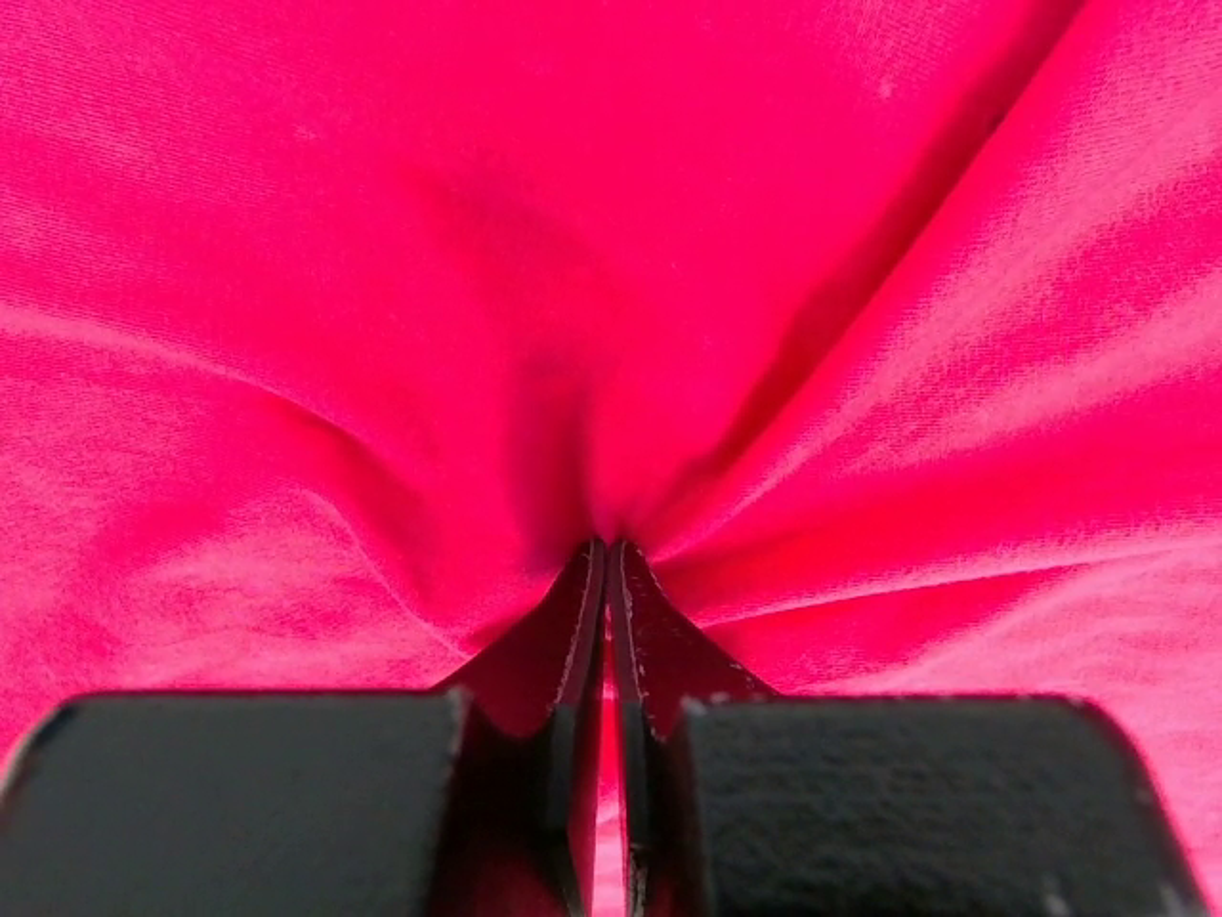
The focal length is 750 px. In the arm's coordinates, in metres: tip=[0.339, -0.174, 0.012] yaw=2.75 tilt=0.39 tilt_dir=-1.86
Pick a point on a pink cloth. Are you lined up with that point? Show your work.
Pink cloth: at (825, 300)
Going straight down, the gripper lands at: (607, 555)
Error right in the image ≈ 0.037 m
Error up in the image ≈ 0.052 m
Image right, in the arm's axes = (cos(yaw), sin(yaw)) = (cos(2.75), sin(2.75)) = (-0.924, 0.382)
Image up, in the arm's axes = (-sin(yaw), cos(yaw)) = (-0.382, -0.924)
Move = error right * image right + error up * image up = 0.037 * (-0.924, 0.382) + 0.052 * (-0.382, -0.924) = (-0.054, -0.034) m
Target = tip + move = (0.339, -0.174) + (-0.054, -0.034) = (0.285, -0.208) m
Distance to move = sqrt((-0.054)^2 + (-0.034)^2) = 0.064 m
Lined up (within 0.02 m)? 0.064 >= 0.02, so no
